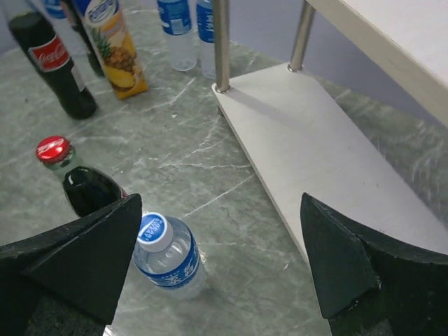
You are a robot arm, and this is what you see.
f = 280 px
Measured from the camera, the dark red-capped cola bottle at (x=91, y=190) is 11.0 inches away.
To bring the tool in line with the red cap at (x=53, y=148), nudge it left.
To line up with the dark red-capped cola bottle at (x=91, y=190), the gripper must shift left.
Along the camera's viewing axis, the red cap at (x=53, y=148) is 9.1 inches out.
